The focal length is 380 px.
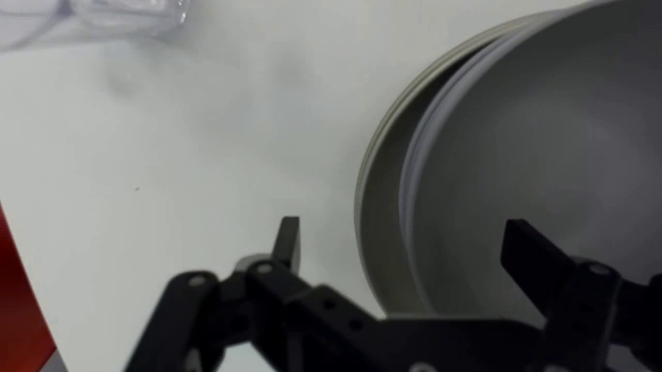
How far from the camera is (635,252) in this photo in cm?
23.2

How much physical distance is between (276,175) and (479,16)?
0.166 metres

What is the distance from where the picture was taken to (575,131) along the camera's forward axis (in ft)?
0.742

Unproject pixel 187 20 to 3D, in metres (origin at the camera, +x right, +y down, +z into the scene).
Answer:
(-0.093, -0.107, 0.243)

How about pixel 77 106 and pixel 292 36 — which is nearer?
pixel 292 36

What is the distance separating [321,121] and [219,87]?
72 mm

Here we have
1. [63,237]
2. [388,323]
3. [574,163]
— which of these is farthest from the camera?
[63,237]

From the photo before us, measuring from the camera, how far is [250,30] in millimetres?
242

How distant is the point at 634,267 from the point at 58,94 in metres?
0.395

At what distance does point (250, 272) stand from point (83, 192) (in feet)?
0.793

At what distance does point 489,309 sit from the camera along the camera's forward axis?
246 mm

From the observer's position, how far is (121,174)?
0.919ft

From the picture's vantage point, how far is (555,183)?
0.242m

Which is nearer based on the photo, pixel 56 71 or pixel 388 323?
pixel 388 323

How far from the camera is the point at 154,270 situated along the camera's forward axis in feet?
1.007

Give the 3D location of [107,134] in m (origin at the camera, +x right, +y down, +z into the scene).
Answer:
(-0.160, -0.038, 0.271)

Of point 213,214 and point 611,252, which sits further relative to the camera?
point 213,214

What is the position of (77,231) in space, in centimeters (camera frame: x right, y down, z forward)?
(-20.1, 3.5, 29.9)

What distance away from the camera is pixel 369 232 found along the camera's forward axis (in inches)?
8.98

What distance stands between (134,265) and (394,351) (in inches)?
11.47

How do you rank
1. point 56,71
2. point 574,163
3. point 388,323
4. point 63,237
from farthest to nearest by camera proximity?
point 63,237 > point 56,71 > point 574,163 > point 388,323

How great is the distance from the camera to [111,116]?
0.874 ft

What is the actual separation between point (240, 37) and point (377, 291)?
0.596ft
